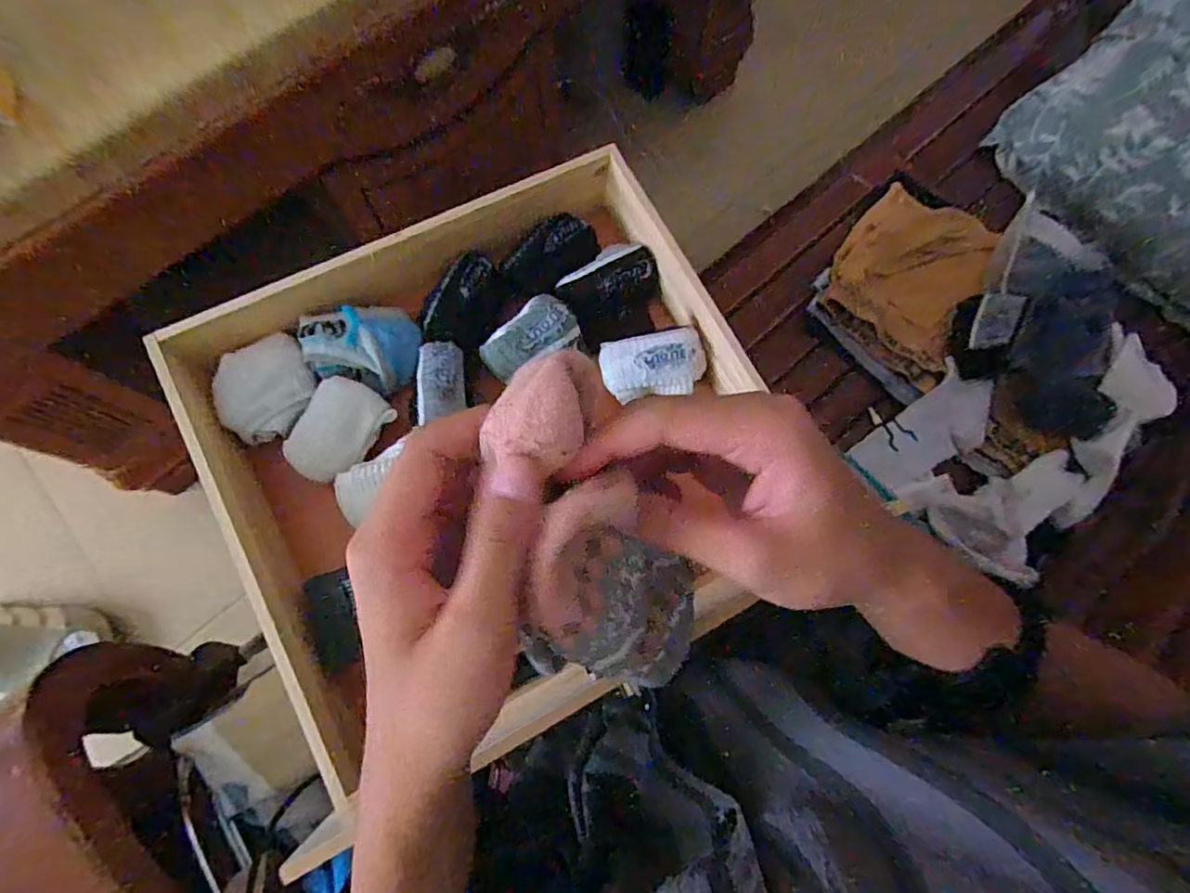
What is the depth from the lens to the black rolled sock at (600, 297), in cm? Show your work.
Opposite edges: (570, 311), (655, 258)
Physical size across the view ≈ 9.1 cm
Apparent size = √((655 − 570)² + (311 − 258)²) = 100 px
Focal length ≈ 560 px
Distance from the camera = focal length × physical size ÷ apparent size = 560 × 9.1 ÷ 100 = 51.0 cm
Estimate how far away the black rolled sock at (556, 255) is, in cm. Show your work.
Opposite edges: (509, 286), (590, 224)
Physical size across the view ≈ 9.3 cm
Apparent size = √((590 − 509)² + (286 − 224)²) = 102 px
Distance from the camera = focal length × physical size ÷ apparent size = 560 × 9.3 ÷ 102 = 51.1 cm
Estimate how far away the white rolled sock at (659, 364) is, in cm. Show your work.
Opposite edges: (602, 377), (706, 356)
Physical size across the view ≈ 9.2 cm
Apparent size = √((706 − 602)² + (377 − 356)²) = 106 px
Distance from the camera = focal length × physical size ÷ apparent size = 560 × 9.2 ÷ 106 = 48.6 cm
